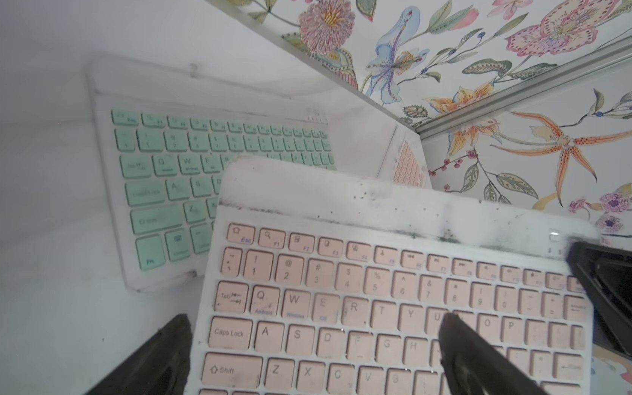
* **distance camera to the spot at pixel (468, 175):** 66.0 centimetres.
* **the spot at pixel (415, 97) camera distance:** 59.4 centimetres.
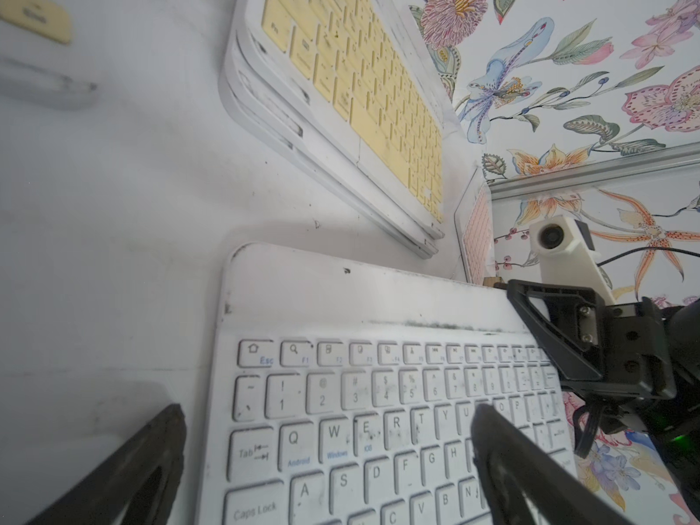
* **distance camera to the spot at pixel (67, 91):** 7.5 centimetres.
* **the spot at pixel (155, 23) camera distance:** 9.5 centimetres.
